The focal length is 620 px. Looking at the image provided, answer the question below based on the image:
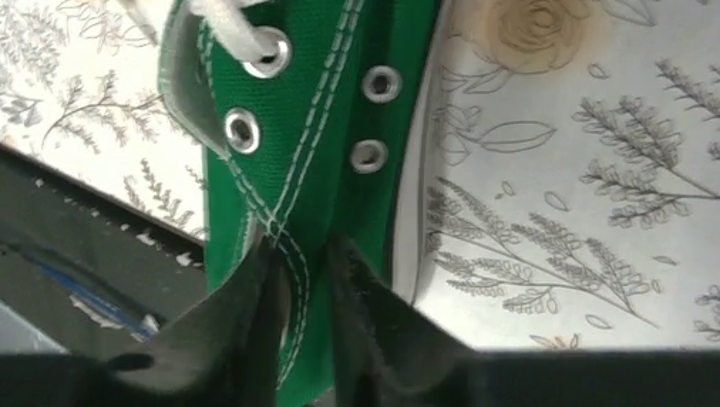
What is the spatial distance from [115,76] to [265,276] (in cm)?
17.0

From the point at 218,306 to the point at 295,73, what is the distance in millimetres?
50

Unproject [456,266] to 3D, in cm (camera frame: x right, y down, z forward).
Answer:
(3.0, 2.0, 19.8)

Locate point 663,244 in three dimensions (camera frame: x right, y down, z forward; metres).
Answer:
(0.075, 0.010, 0.161)

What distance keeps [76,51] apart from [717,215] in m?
0.25

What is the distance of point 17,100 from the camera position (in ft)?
1.00

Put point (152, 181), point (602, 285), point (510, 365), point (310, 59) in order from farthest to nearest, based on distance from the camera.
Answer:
point (152, 181)
point (602, 285)
point (310, 59)
point (510, 365)

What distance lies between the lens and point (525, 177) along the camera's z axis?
0.17 meters

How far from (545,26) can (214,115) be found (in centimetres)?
8.5

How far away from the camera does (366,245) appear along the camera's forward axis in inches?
6.22

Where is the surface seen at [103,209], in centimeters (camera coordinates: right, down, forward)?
(-13.0, 0.3, 30.2)

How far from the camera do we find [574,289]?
18.0cm

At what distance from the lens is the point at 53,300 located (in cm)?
36.6

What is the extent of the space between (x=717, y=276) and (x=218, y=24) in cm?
13.2

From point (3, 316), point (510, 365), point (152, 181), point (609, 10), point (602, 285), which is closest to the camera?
point (510, 365)

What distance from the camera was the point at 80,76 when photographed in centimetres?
26.5

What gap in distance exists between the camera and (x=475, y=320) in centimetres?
20.3

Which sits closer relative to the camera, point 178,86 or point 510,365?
point 510,365

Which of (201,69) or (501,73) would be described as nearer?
(201,69)

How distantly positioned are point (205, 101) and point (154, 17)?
0.12 metres

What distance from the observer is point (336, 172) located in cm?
13.6

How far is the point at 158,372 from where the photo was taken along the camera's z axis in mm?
66

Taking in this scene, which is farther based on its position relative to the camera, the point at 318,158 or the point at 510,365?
the point at 318,158
